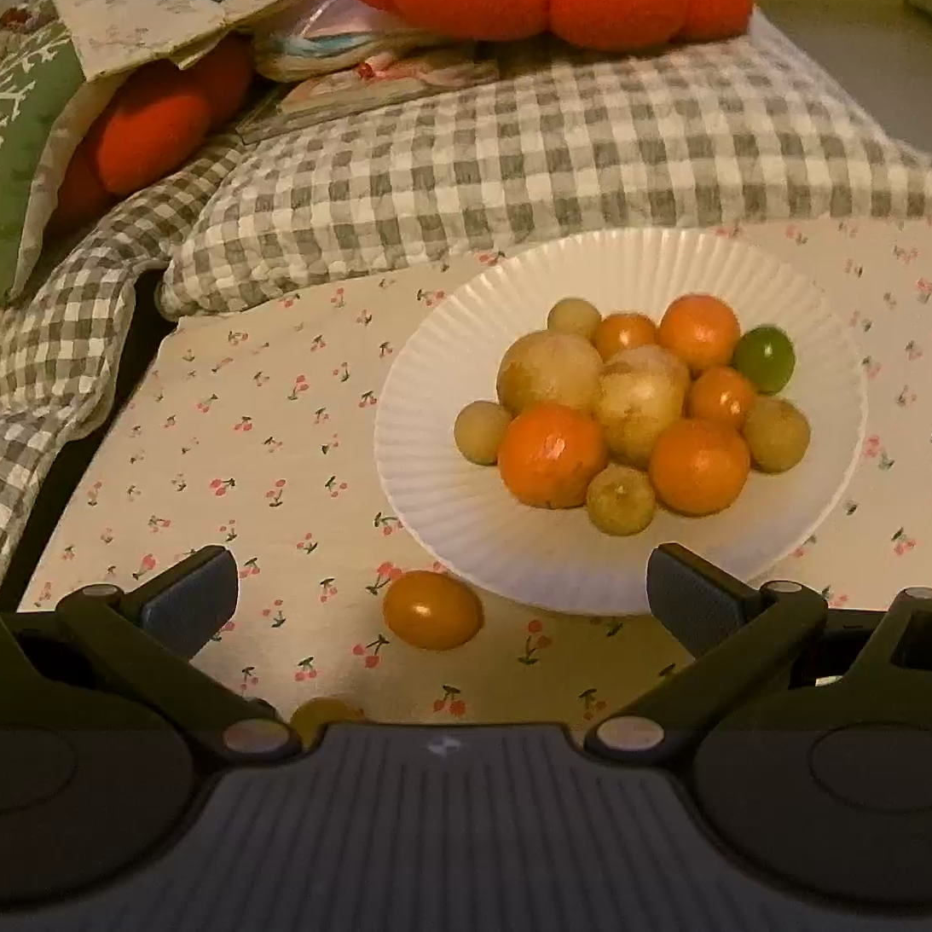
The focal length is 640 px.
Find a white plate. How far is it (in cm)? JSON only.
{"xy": [439, 437], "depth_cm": 27.9}
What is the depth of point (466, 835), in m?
0.043
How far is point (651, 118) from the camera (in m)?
0.360
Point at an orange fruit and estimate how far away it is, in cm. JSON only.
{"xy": [432, 609], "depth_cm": 23.1}
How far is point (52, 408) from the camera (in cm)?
39.5
